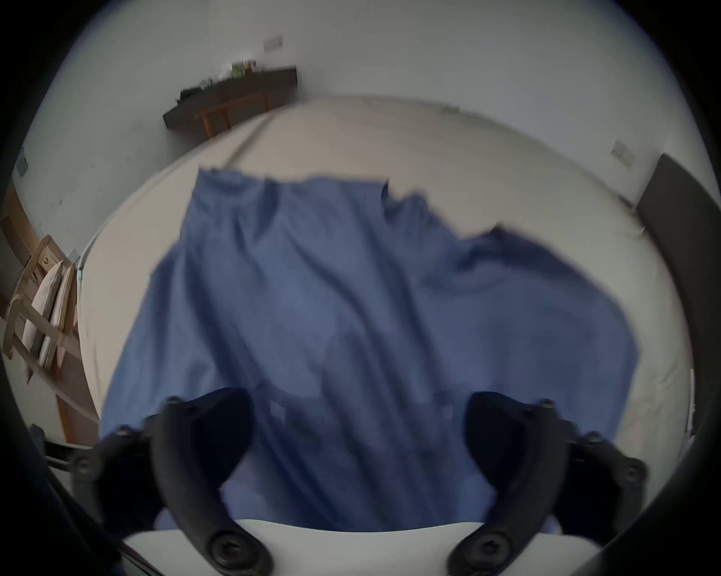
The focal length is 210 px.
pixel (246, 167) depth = 350 mm
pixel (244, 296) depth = 190 mm
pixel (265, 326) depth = 175 mm
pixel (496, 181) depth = 321 mm
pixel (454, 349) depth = 163 mm
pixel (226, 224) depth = 234 mm
